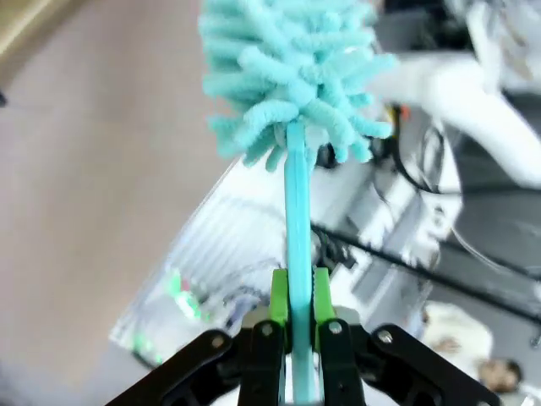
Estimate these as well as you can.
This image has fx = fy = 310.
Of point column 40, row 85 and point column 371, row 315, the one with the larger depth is point column 371, row 315.
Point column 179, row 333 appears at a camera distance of 0.591m.
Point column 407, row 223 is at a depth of 1.043m.
